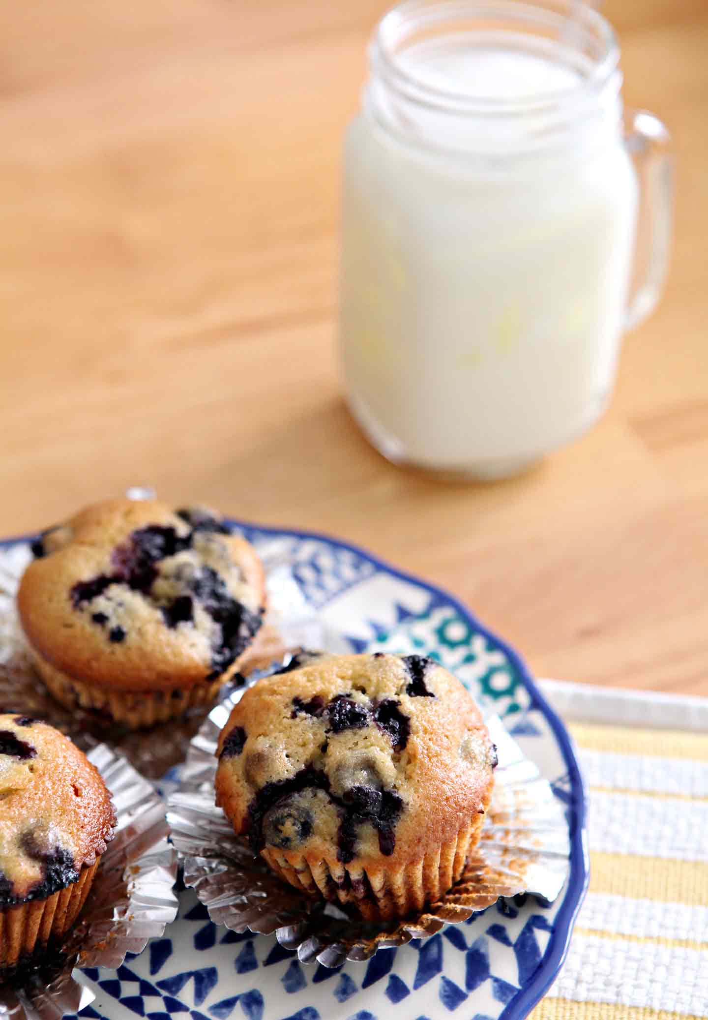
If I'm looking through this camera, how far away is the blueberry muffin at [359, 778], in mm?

448 millimeters or so.

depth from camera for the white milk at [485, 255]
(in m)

0.543 meters.

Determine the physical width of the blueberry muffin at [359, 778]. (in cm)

About 6.5 centimeters across.

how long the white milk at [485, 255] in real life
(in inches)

About 5.0 inches.

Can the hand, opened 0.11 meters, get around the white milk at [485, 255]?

Yes.

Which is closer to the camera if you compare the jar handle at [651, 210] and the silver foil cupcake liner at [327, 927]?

That would be the silver foil cupcake liner.

